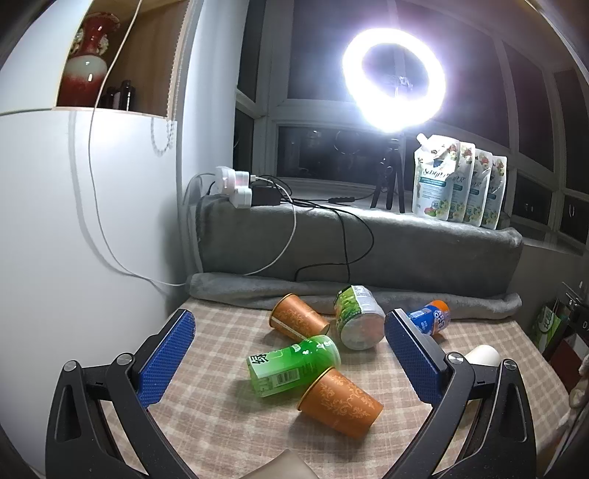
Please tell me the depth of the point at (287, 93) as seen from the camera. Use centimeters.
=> around 101.5 centimeters
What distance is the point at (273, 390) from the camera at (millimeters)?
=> around 237 millimeters
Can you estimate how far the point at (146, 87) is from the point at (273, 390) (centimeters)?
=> around 65.7 centimeters
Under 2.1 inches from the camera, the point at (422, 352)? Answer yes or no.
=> no
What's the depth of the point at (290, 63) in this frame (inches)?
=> around 37.4 inches
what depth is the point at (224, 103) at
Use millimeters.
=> around 591 millimeters
